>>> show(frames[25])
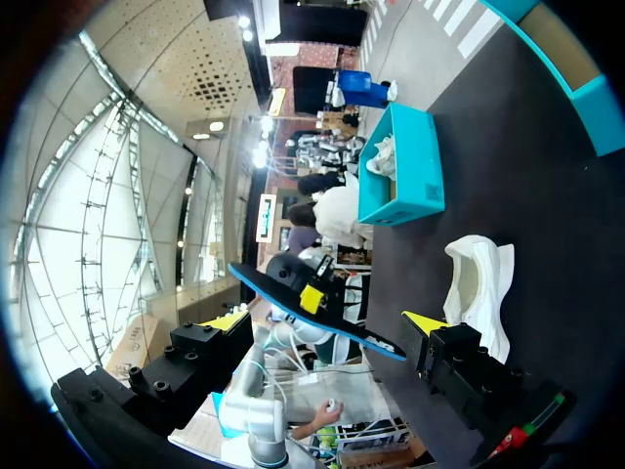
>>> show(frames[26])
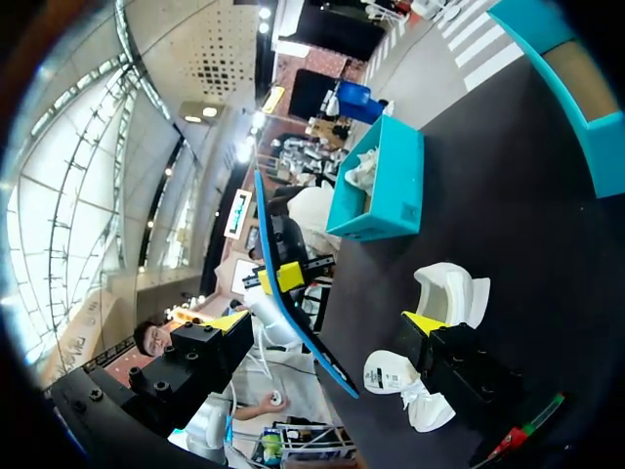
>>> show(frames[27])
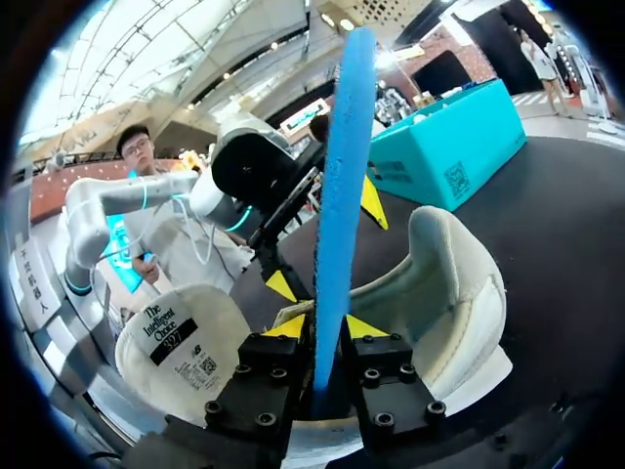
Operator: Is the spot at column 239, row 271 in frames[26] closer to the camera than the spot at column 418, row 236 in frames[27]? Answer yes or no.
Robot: No
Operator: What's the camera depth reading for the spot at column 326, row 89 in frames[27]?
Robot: 5.65 m
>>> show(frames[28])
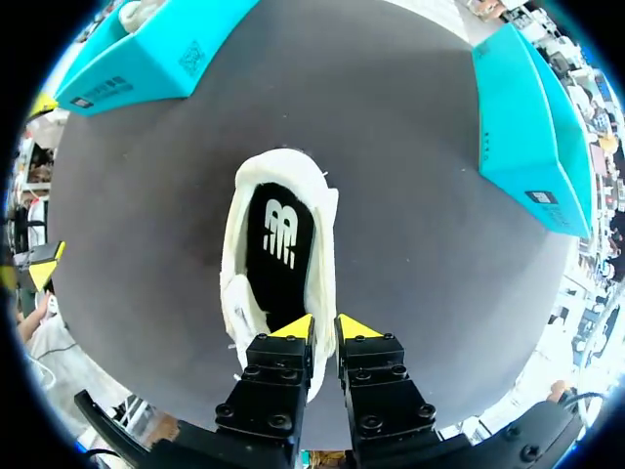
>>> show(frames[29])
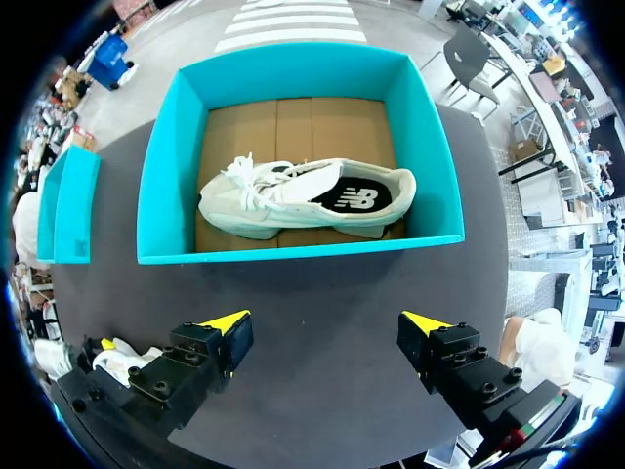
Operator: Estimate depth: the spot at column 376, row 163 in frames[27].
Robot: 0.44 m
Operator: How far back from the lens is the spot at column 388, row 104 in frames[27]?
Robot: 3.54 m
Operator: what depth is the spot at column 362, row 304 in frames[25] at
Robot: 1.53 m
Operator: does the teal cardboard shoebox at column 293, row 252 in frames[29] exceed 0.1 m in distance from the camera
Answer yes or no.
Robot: Yes
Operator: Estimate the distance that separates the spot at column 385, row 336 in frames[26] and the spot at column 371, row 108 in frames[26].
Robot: 3.18 m
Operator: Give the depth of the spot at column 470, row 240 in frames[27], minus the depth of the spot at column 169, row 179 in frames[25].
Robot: -4.36 m
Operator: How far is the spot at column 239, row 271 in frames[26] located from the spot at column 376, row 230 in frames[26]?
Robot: 7.05 m
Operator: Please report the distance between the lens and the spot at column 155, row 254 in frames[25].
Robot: 4.02 m
